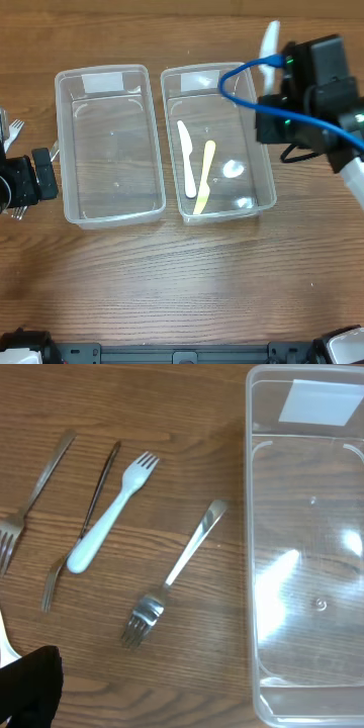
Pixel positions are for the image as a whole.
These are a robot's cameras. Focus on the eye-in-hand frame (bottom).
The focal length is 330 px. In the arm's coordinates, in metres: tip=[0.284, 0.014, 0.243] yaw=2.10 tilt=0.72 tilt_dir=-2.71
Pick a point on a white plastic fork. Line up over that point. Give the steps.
White plastic fork: at (112, 511)
Going straight down, the gripper lands at: (200, 643)
Gap right in the image ≈ -0.100 m
Gap up in the image ≈ 0.137 m
Image right, in the arm's axes = (cos(yaw), sin(yaw)) = (cos(2.10), sin(2.10)) = (-0.505, 0.863)
Image up, in the arm's axes = (-sin(yaw), cos(yaw)) = (-0.863, -0.505)
Move = gap right · image right + gap up · image up = -0.100 · (-0.505, 0.863) + 0.137 · (-0.863, -0.505) = (-0.068, -0.155) m
Target = tip + move = (0.284, 0.014) + (-0.068, -0.155) = (0.216, -0.141) m
Length of the move = √((-0.068)² + (-0.155)²) = 0.169 m
Lined up to begin with (within 0.02 m)? 0.169 ≥ 0.02, so no
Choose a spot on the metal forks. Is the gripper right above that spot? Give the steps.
Metal forks: at (163, 591)
Going straight down, the gripper lands at: (200, 643)
Gap right in the image ≈ -0.041 m
Gap up in the image ≈ 0.052 m
Image right, in the arm's axes = (cos(yaw), sin(yaw)) = (cos(2.10), sin(2.10)) = (-0.505, 0.863)
Image up, in the arm's axes = (-sin(yaw), cos(yaw)) = (-0.863, -0.505)
Move = gap right · image right + gap up · image up = -0.041 · (-0.505, 0.863) + 0.052 · (-0.863, -0.505) = (-0.024, -0.062) m
Target = tip + move = (0.284, 0.014) + (-0.024, -0.062) = (0.260, -0.048) m
Length of the move = √((-0.024)² + (-0.062)²) = 0.066 m
Lined up (within 0.02 m)? 0.066 ≥ 0.02, so no
